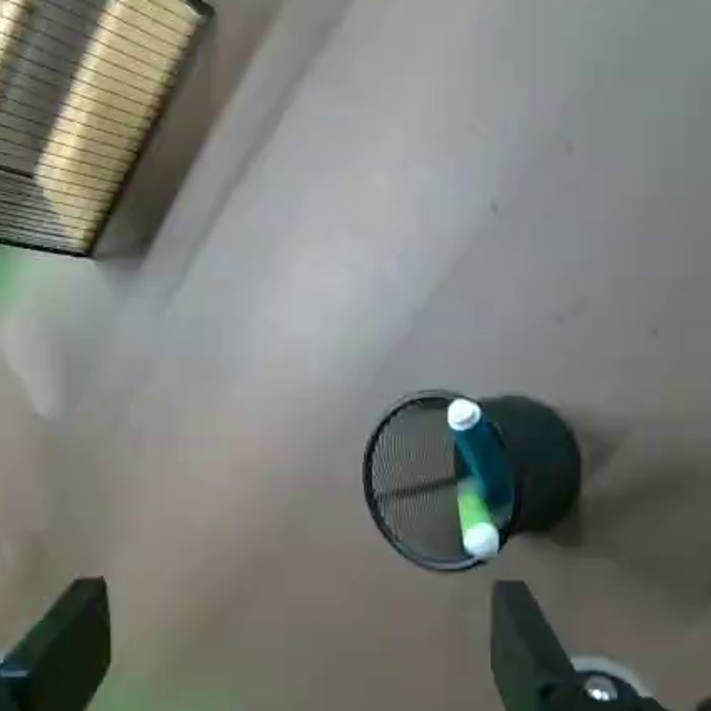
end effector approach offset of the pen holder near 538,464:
0.177 m
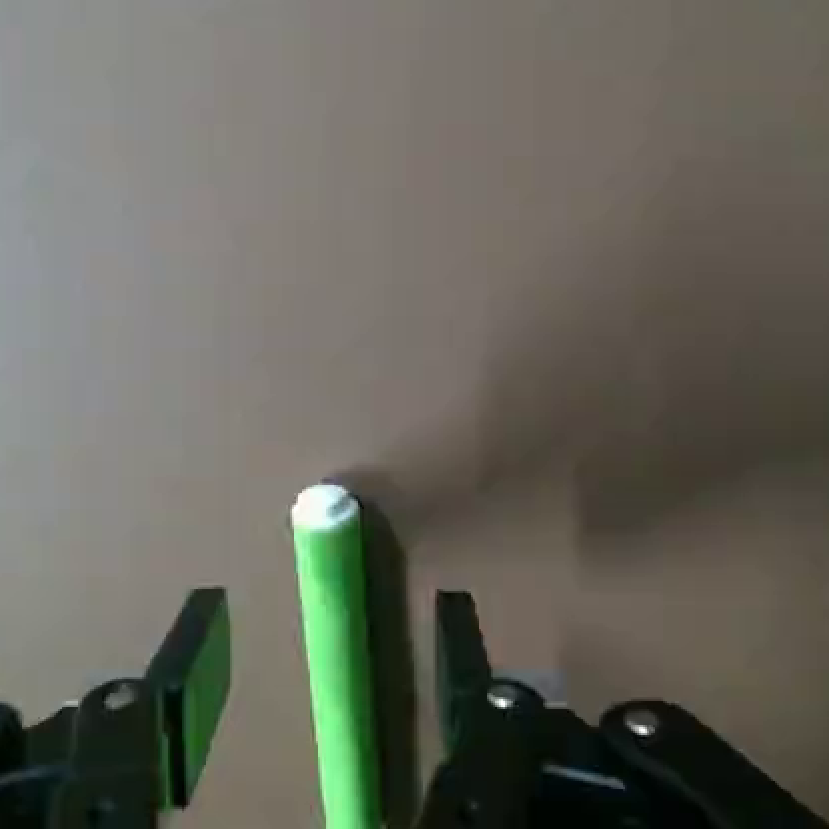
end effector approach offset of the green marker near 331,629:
0.018 m
